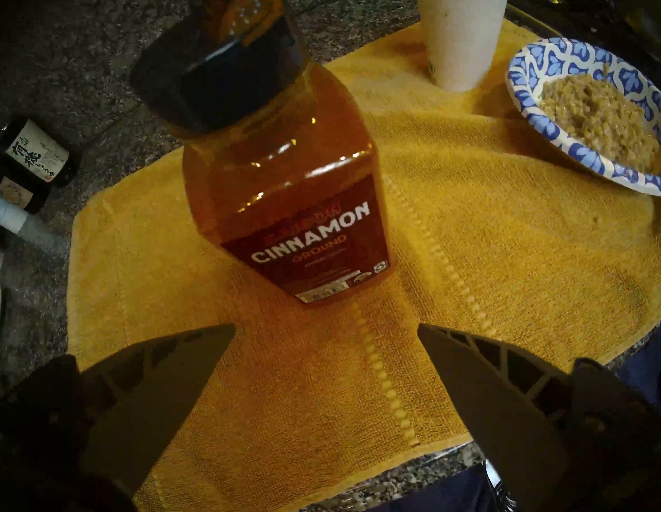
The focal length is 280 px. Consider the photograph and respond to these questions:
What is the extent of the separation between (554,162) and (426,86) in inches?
5.75

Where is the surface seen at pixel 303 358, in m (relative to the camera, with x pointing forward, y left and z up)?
(0.189, 0.018, -0.071)

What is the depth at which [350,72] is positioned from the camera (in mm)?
304

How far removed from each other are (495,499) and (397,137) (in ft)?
3.423

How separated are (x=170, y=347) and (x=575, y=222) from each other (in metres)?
0.251

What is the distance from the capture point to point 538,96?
217 mm

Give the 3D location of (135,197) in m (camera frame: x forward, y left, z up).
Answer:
(0.306, 0.237, 0.071)

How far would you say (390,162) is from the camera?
0.224 meters

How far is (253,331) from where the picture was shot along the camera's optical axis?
8.08 inches

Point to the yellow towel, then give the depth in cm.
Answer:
(513, 246), 18.3 cm

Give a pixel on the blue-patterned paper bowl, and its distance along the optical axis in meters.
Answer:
[552,128], 0.161 meters

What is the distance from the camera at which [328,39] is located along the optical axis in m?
0.358

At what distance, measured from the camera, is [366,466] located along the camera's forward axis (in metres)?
0.154

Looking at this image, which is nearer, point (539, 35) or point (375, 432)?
point (375, 432)

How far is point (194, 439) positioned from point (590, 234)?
1.059ft

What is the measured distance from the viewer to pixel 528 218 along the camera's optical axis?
0.188m

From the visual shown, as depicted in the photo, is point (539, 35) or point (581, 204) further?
point (539, 35)

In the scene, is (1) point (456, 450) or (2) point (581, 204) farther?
(2) point (581, 204)

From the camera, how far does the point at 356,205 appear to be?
0.359ft
